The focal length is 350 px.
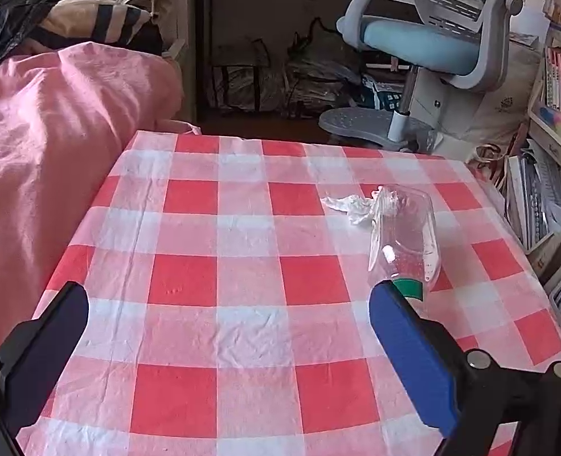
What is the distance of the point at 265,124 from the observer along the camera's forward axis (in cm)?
139.2

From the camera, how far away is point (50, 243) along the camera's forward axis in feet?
0.89

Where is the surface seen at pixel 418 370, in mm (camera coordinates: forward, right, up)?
(86, 39, -39)

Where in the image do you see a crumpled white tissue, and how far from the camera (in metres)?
(352, 207), 0.378 metres

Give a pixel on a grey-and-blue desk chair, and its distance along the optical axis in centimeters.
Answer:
(446, 33), 63.1 centimeters

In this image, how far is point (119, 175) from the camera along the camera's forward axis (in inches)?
14.28

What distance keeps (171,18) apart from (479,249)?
980 mm

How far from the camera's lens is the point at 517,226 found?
0.85 m

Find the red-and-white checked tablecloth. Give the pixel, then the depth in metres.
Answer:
(229, 329), 0.258 metres

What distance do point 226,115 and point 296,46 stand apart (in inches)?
18.01

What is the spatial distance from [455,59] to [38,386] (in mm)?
819

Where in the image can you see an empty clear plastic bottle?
[406,241]

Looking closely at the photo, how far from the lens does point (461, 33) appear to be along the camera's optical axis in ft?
2.06

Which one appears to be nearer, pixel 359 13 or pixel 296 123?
pixel 359 13

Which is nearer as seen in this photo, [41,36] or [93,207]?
[93,207]

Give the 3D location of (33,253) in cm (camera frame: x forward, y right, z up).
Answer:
(25.2, -21.3, -2.9)

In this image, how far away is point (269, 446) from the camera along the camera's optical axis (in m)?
0.20

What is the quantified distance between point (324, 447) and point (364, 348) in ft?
0.28

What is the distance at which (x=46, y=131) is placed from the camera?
331mm

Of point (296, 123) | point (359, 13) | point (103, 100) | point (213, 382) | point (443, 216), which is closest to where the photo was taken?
point (213, 382)

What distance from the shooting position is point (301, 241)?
33.7 centimetres
